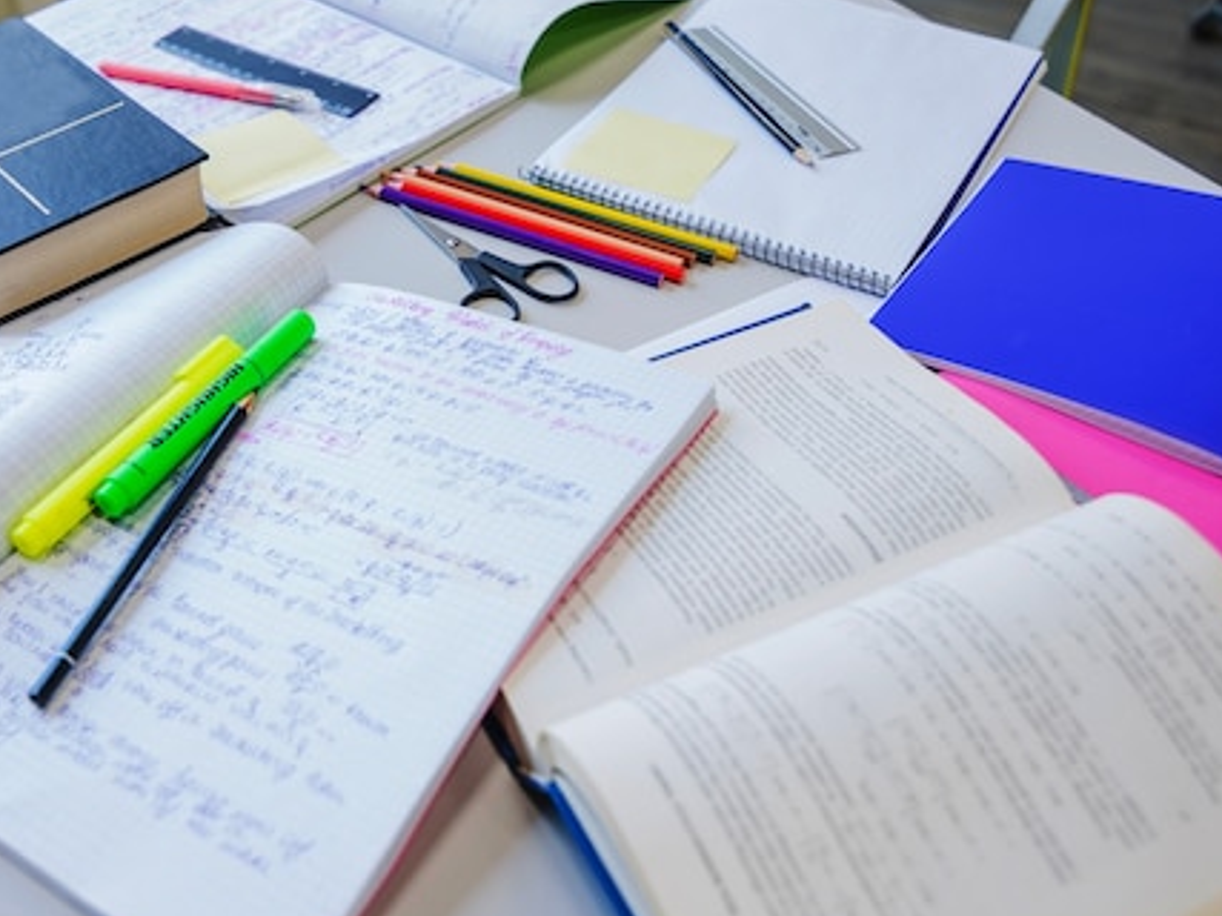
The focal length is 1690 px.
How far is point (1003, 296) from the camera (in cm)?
69.6
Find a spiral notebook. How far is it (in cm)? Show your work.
Position in the image: (817, 75)
Edge pixels: (525, 173), (1017, 110)
Apparent size = √((1017 - 525)² + (173 - 110)²) = 496 px
Real size ≈ 23.3 cm
Depth = focal length × real size / apparent size = 1690 × 23.3 / 496 = 79.4 cm
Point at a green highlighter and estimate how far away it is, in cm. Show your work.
Position in the image: (201, 416)
Edge pixels: (98, 510), (310, 316)
Apparent size = √((310 - 98)² + (510 - 316)²) = 287 px
Real size ≈ 10.8 cm
Depth = focal length × real size / apparent size = 1690 × 10.8 / 287 = 63.6 cm
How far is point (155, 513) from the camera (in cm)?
61.7
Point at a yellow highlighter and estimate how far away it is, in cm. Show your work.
Position in the image: (115, 453)
Edge pixels: (18, 551), (233, 339)
Apparent size = √((233 - 18)² + (551 - 339)²) = 302 px
Real size ≈ 11.0 cm
Depth = focal length × real size / apparent size = 1690 × 11.0 / 302 = 61.6 cm
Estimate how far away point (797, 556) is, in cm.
58.7
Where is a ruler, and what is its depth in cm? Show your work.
Position in the image: (264, 70)
Edge pixels: (164, 35), (370, 104)
Apparent size = √((370 - 164)² + (104 - 35)²) = 217 px
Real size ≈ 11.0 cm
Depth = focal length × real size / apparent size = 1690 × 11.0 / 217 = 85.7 cm
